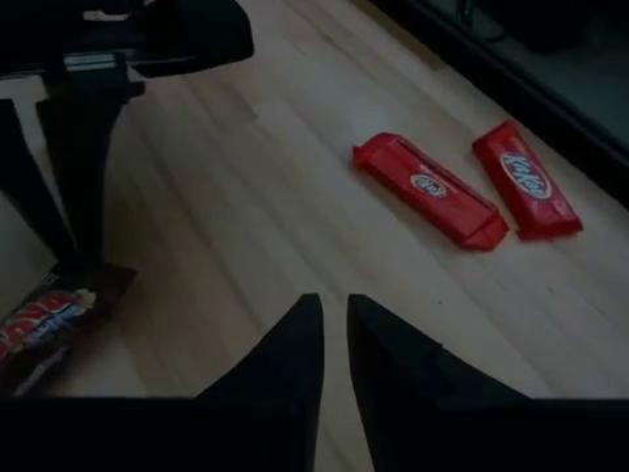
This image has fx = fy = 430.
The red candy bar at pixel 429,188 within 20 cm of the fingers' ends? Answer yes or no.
Yes
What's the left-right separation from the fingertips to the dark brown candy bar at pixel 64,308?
9.8 cm left
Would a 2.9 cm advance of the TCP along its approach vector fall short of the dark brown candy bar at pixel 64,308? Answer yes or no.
Yes
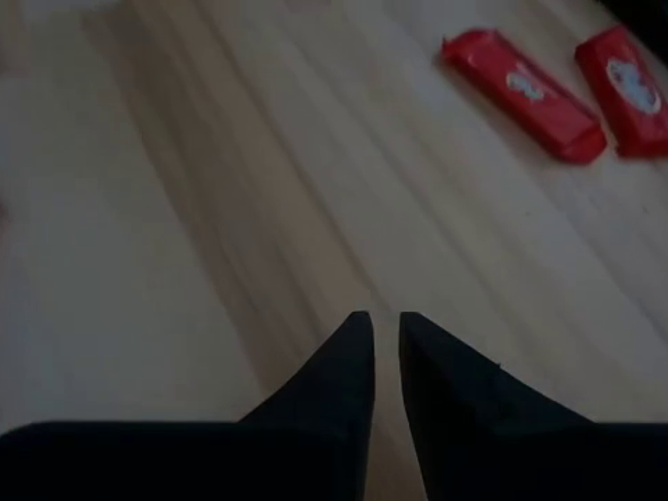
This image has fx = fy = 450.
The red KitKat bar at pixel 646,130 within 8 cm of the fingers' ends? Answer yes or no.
No
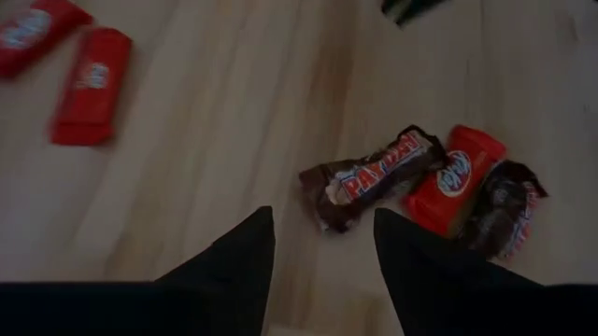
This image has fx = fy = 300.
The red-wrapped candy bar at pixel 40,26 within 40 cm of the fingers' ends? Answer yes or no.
Yes
